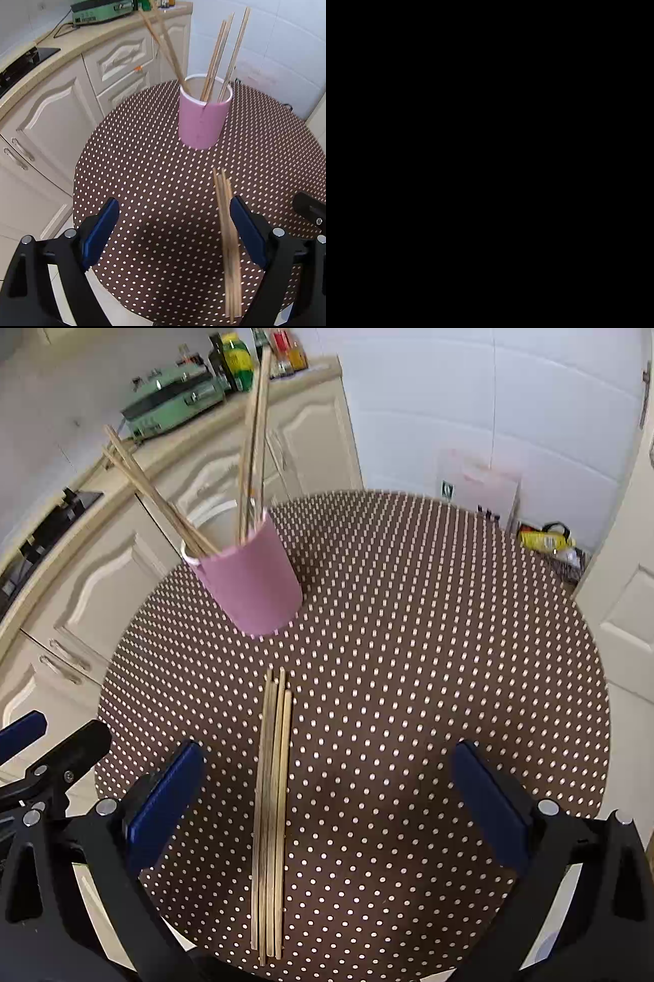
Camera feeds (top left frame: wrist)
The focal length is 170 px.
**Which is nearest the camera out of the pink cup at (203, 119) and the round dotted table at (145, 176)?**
the pink cup

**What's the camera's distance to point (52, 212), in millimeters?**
around 733 mm

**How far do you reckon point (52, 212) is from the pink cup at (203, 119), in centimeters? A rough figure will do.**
around 88 cm

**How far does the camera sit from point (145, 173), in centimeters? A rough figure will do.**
around 28 cm

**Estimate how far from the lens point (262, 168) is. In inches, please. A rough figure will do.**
around 11 in

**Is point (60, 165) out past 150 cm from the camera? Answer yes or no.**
no

